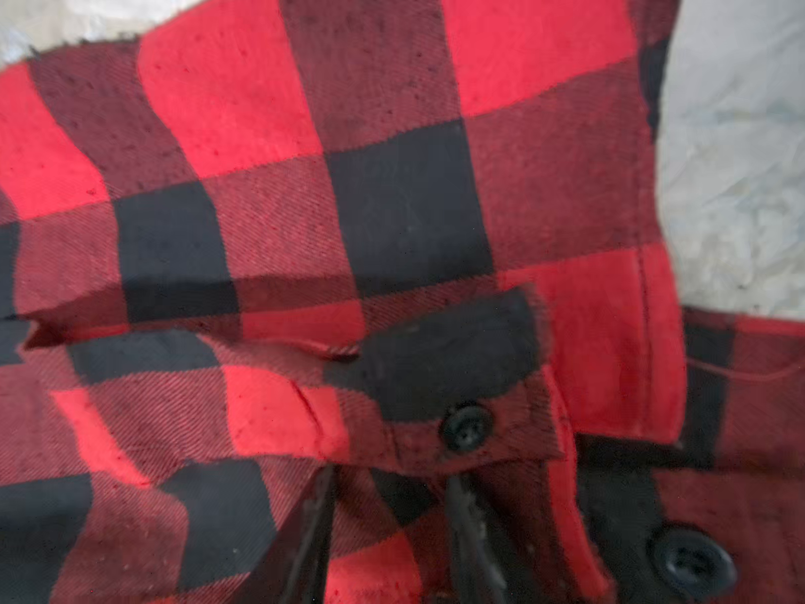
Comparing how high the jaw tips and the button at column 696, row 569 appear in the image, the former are higher.
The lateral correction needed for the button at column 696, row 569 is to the right.
